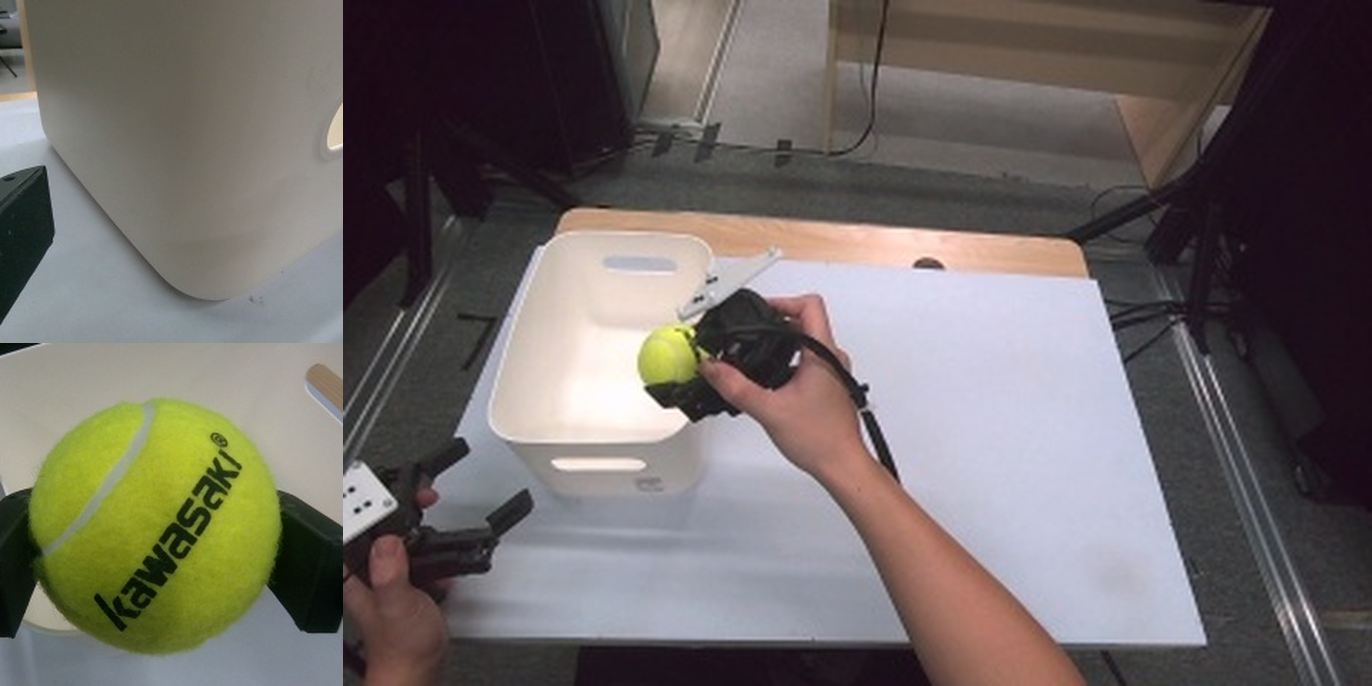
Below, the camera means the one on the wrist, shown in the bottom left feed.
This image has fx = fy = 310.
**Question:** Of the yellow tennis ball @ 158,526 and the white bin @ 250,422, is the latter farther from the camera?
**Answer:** yes

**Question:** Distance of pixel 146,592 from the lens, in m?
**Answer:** 0.071

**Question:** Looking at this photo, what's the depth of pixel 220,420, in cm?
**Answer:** 8.0

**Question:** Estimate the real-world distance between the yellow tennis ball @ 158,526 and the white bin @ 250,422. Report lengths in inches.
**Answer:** 11.6

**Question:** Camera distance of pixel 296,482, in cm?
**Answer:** 30.3

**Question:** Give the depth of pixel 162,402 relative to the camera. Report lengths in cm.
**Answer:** 7.8

